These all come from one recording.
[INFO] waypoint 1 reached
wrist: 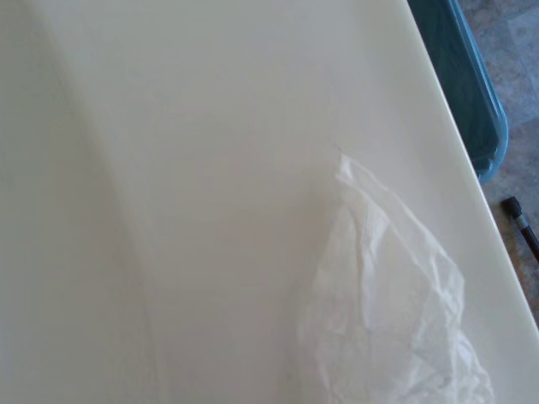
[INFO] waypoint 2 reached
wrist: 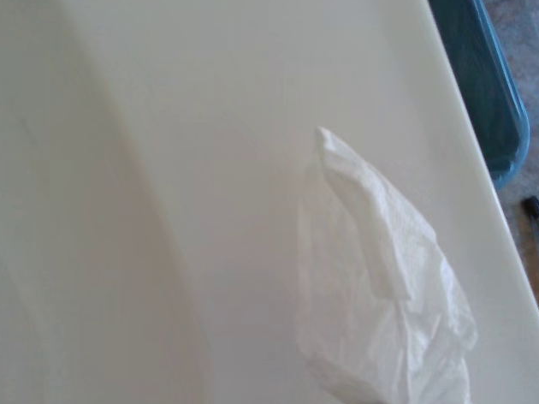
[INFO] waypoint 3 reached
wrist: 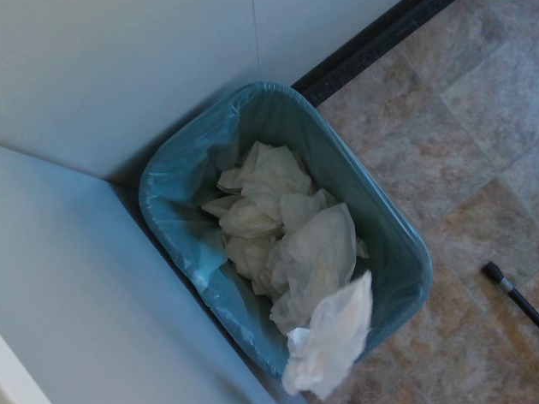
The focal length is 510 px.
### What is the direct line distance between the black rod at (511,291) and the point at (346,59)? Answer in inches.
Just about 21.8in.

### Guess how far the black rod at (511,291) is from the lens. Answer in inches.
39.1in.

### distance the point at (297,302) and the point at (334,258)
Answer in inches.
Looks like 3.5in.

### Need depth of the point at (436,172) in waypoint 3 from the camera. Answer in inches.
It's about 40.3in away.

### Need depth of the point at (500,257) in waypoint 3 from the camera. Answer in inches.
Around 40.0in.

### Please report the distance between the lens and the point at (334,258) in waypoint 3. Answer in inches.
About 29.4in from the camera.

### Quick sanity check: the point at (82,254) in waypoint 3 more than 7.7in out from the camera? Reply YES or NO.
YES.

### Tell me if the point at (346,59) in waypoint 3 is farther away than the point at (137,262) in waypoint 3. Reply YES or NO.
YES.

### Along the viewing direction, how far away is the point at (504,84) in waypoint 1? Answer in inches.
39.4in, roughly.

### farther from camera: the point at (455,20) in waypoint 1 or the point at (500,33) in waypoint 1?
The point at (500,33) in waypoint 1 is the more distant one.

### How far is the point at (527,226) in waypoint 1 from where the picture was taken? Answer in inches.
The point at (527,226) in waypoint 1 sits about 38.8in away.

